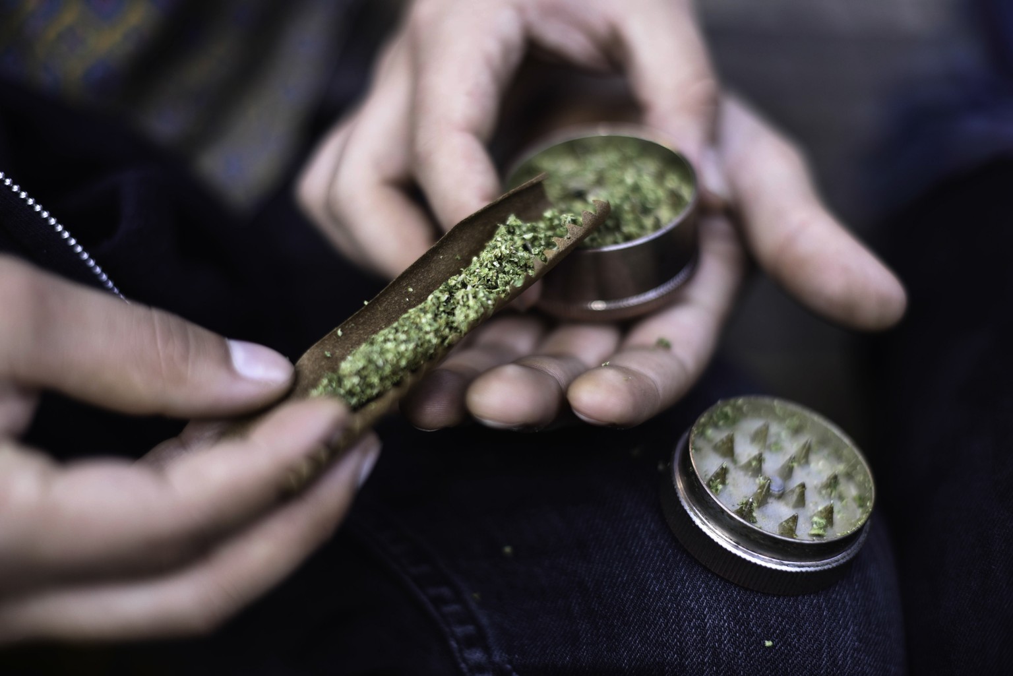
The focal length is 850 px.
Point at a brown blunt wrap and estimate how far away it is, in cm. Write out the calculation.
Location: (421, 289)
Edge pixels: (244, 426), (600, 201)
Span in the image = sqrt((600 - 244)**2 + (426 - 201)**2) = 421 px
Actual span ~ 9.5 cm
Depth = focal length * actual span / span in the image = 850 * 9.5 / 421 = 19.2 cm
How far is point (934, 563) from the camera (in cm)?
20.1
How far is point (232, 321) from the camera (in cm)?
23.2
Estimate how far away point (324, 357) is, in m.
0.182
